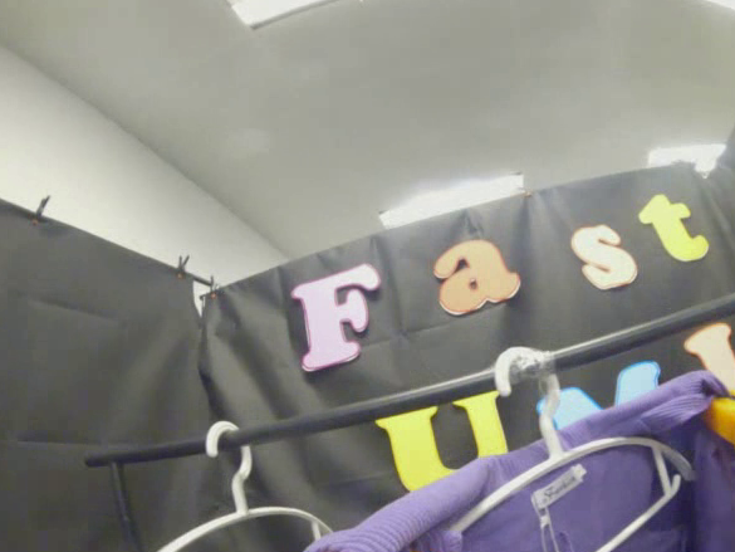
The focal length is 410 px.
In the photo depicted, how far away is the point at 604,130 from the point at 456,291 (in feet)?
7.021

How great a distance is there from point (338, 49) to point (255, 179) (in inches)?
45.36

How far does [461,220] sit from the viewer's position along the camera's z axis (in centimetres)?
125.4

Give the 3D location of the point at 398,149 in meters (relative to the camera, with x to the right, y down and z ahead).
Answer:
(0.199, -0.944, 2.495)

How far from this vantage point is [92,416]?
75.0cm

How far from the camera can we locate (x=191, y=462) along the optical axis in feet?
3.011

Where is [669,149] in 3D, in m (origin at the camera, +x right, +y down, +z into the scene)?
(2.213, -1.222, 2.253)

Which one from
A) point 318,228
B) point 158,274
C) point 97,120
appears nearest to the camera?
point 158,274

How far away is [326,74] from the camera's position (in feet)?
6.411

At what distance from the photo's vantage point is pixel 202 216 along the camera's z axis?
2318mm

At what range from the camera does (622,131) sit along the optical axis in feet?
7.248

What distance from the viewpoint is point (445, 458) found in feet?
2.840

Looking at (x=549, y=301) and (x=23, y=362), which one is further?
(x=549, y=301)

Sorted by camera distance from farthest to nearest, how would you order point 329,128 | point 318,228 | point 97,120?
1. point 318,228
2. point 329,128
3. point 97,120

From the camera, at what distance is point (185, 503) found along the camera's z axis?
0.810 metres

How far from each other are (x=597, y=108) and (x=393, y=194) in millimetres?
1606

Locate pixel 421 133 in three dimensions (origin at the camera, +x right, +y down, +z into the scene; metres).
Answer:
(0.331, -1.030, 2.387)

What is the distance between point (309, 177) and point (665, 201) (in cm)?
213.6

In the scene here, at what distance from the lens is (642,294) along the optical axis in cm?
95.5

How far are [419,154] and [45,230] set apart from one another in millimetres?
2196

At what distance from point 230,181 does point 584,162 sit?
2485 mm

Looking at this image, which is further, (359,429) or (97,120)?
(97,120)

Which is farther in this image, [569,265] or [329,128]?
[329,128]
